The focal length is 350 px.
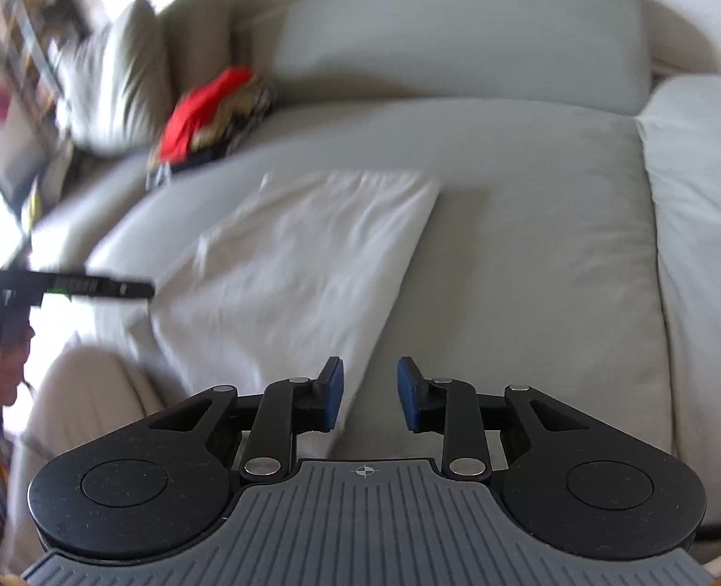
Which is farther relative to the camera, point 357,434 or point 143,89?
point 143,89

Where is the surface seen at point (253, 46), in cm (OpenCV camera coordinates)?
(-26.6, -60.2, 66.5)

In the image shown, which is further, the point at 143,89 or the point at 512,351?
the point at 143,89

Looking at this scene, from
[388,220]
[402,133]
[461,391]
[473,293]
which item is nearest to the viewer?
[461,391]

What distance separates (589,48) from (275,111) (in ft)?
2.077

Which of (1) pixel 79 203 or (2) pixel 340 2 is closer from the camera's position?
(2) pixel 340 2

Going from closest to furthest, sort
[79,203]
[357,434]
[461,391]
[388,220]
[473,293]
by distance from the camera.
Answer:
[461,391] < [357,434] < [473,293] < [388,220] < [79,203]

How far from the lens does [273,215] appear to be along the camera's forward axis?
0.349 metres

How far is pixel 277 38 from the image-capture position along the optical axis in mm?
625

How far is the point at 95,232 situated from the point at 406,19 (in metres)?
0.779

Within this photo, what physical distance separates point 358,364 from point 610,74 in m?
0.569

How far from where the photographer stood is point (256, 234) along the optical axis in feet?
1.099

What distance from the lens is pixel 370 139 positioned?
0.454 m

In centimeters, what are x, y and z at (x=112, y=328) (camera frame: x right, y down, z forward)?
(-26.7, 3.8, 30.3)

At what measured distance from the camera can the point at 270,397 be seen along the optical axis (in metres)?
0.085

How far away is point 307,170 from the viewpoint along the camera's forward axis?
0.436 metres

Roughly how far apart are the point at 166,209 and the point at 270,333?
380 mm

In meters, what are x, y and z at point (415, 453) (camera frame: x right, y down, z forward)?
(0.029, 0.084, 0.166)

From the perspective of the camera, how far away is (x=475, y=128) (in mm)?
412

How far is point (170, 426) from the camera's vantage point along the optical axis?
70mm

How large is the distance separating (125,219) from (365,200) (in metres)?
0.492

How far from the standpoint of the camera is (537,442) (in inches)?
2.42

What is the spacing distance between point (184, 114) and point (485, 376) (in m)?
0.704
